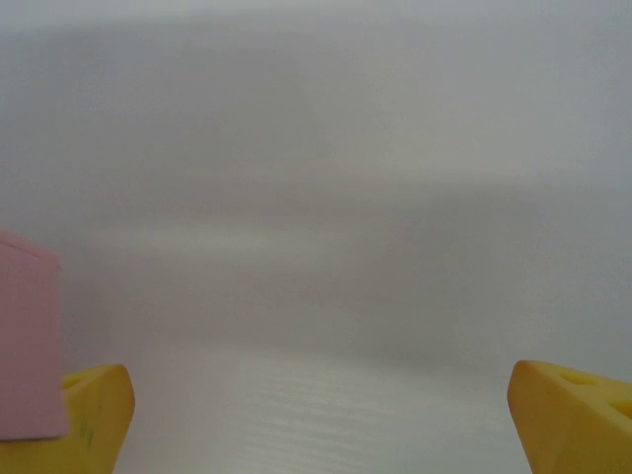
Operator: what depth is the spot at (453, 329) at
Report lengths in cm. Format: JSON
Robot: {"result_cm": 16.4}
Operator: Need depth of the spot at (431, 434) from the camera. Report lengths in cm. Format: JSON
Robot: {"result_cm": 15.4}
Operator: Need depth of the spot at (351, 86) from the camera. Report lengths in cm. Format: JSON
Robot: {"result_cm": 20.9}
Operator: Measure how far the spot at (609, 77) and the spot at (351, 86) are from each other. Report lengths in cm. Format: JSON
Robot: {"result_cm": 12.6}
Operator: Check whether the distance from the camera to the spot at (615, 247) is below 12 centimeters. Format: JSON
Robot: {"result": false}
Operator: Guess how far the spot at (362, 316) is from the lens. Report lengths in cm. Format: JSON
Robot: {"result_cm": 17.2}
